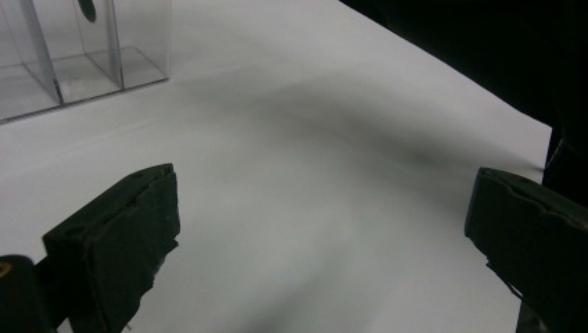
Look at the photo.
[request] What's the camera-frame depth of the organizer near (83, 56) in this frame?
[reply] The depth is 7.6 inches.
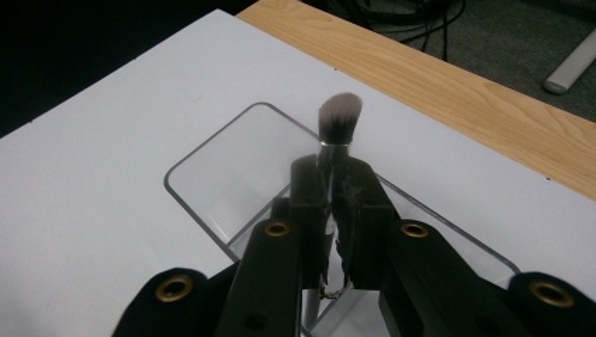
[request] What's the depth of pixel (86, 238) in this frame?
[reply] The depth is 9.2 inches.
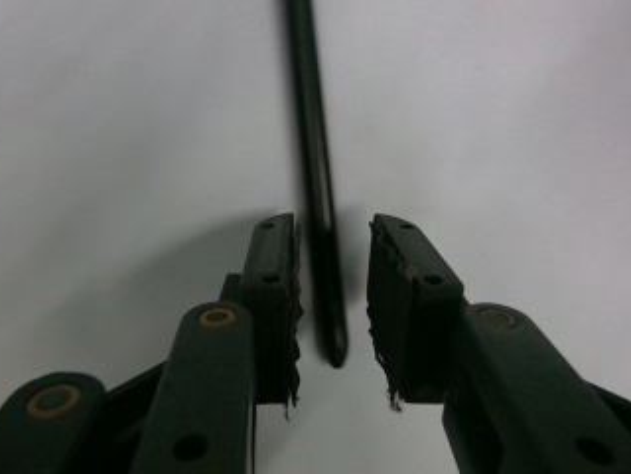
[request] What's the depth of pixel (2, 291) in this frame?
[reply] The depth is 3.8 inches.
